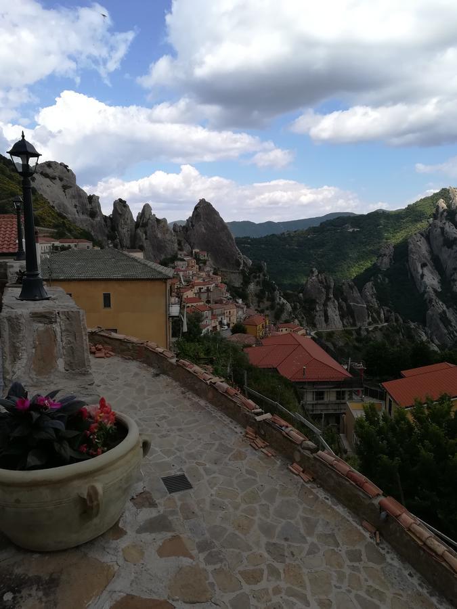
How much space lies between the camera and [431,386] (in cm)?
2470

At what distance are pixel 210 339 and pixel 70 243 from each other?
34.6 meters

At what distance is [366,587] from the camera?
2812 millimetres

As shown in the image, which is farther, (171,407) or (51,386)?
(171,407)

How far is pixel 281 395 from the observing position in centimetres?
1434

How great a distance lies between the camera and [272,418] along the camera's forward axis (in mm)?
4816

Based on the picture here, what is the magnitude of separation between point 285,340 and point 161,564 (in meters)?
39.2

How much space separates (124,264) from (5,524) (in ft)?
54.5

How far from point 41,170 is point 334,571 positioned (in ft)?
255

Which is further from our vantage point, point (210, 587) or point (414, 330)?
point (414, 330)

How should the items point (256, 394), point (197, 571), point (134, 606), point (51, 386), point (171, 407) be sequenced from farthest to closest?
1. point (256, 394)
2. point (171, 407)
3. point (51, 386)
4. point (197, 571)
5. point (134, 606)

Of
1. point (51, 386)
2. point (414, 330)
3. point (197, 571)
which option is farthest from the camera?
point (414, 330)

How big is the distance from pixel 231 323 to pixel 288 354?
2994 centimetres

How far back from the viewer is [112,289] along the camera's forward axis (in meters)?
17.4

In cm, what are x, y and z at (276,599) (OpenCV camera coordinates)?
(33, 200, 262)

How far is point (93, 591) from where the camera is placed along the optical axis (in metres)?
2.32

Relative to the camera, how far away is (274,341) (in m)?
42.5

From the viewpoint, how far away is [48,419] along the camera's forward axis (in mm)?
2342

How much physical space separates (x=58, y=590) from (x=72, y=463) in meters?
0.71

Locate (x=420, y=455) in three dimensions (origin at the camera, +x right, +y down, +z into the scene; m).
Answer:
(5.39, 4.24, 10.85)

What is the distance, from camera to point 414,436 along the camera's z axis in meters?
11.8

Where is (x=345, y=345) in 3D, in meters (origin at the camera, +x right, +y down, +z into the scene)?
(19.71, 6.89, 64.94)

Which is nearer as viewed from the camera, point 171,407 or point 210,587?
point 210,587
